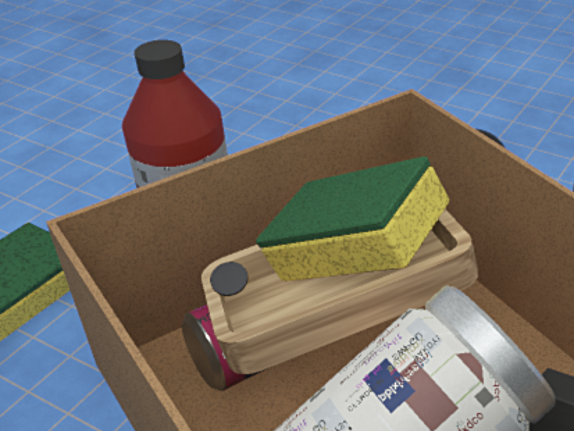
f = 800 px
Query: What's the z-distance of the spot at x=127, y=220 from the camera, in inches? Use a full sentence.
Result: The spot at x=127, y=220 is at a depth of 19.3 inches.
Query: Farther one, the coin @ x=228, y=278 or the spot at x=499, y=389? Use a full sentence.
Result: Looking at the coin @ x=228, y=278 and the spot at x=499, y=389, the one further back is the coin @ x=228, y=278.
Query: Camera-to-spot at x=134, y=164 range, in inches? Use a full sentence.
Result: Seen from the camera, the spot at x=134, y=164 lies at a depth of 21.9 inches.
